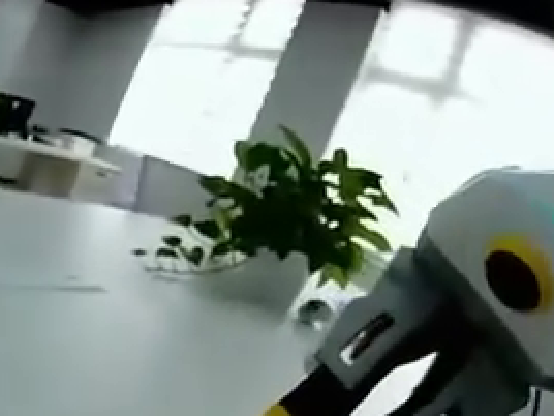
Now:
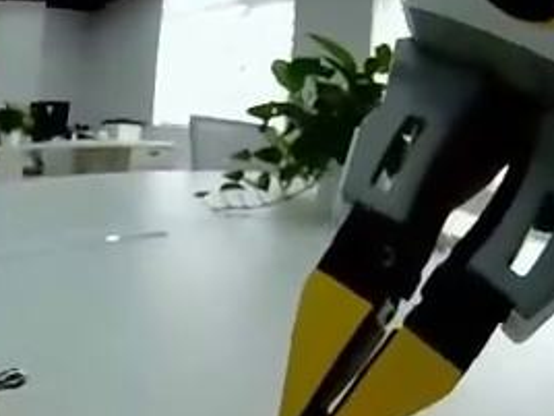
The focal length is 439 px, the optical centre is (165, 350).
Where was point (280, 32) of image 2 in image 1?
[254, 88]
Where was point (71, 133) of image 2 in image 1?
[28, 133]
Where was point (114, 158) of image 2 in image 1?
[63, 170]
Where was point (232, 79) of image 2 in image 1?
[193, 121]
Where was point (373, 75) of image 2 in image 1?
[323, 174]
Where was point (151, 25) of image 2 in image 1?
[137, 47]
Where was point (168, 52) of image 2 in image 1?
[143, 78]
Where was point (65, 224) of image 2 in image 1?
[15, 257]
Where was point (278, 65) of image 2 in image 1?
[241, 146]
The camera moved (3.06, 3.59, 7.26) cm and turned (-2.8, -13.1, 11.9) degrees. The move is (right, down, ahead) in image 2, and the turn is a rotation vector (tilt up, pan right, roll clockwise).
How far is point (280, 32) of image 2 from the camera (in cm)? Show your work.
In image 1: (254, 88)
Lens distortion: too large to triangulate
Estimated depth ~ 260.9 cm
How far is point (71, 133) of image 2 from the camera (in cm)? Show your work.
In image 1: (28, 133)
Lens distortion: too large to triangulate
Estimated depth ~ 350.3 cm
